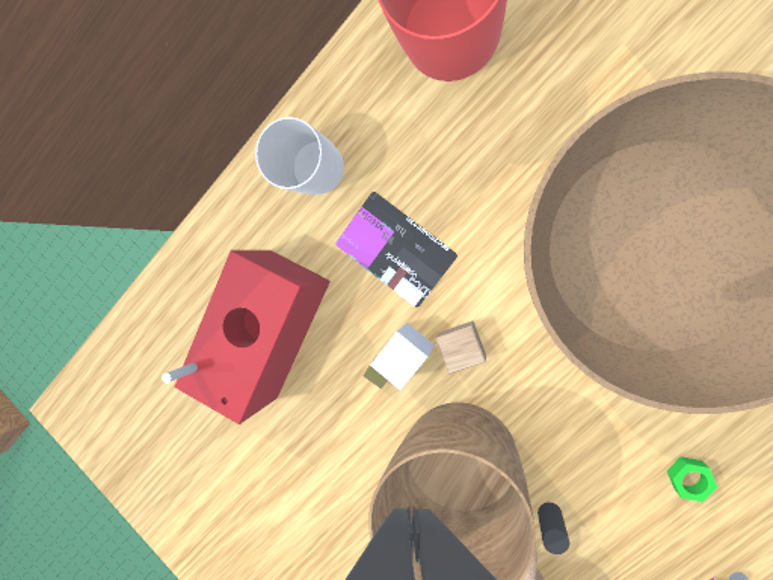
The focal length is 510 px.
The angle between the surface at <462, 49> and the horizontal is 89 deg.
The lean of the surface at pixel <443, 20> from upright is 90 deg.
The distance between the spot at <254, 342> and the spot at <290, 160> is 147 mm.
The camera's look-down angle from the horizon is 77 deg.
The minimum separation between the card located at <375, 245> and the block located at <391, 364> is 14 mm.
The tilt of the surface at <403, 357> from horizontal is 0 deg.
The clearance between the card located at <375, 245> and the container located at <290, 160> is 26 mm.
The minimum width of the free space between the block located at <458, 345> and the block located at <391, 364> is 7 mm.
